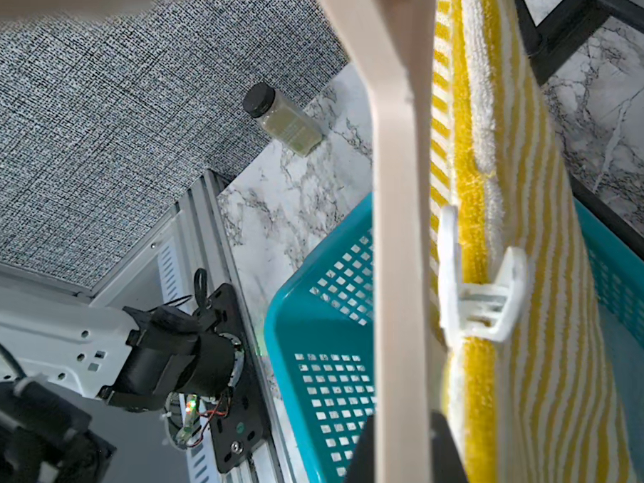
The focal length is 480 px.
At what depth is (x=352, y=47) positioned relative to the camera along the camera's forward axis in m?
0.07

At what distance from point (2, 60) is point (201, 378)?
0.42m

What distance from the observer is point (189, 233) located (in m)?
0.78

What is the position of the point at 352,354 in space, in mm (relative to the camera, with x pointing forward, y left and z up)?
(471, -32, -97)

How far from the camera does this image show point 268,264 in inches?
25.45

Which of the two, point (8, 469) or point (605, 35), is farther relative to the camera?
point (605, 35)

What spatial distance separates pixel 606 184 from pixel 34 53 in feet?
2.18

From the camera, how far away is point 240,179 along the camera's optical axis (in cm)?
75.4

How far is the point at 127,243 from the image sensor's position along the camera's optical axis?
2.825 feet

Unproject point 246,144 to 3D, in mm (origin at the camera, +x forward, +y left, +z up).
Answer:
(801, 117, 151)

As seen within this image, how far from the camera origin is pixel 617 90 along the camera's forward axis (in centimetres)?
40.8

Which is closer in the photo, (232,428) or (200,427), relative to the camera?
(232,428)

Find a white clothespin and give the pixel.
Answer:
(476, 291)

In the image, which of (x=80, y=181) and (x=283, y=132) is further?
(x=80, y=181)

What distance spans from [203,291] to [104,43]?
1.057 ft

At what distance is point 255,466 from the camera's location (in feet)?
1.81

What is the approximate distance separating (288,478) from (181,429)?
169 mm

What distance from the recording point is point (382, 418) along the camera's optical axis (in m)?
0.07
